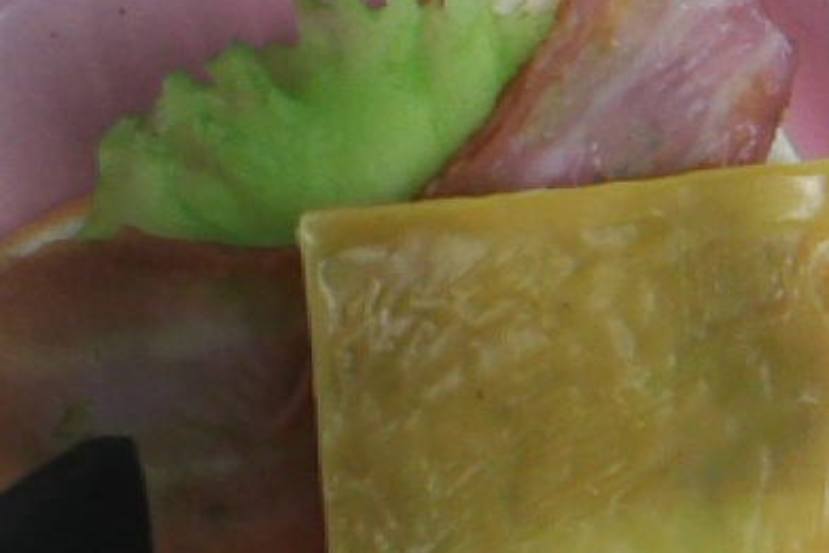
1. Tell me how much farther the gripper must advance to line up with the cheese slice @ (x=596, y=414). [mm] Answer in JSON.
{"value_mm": 29}
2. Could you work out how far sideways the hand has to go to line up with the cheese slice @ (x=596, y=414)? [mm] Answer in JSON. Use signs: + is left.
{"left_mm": -9}
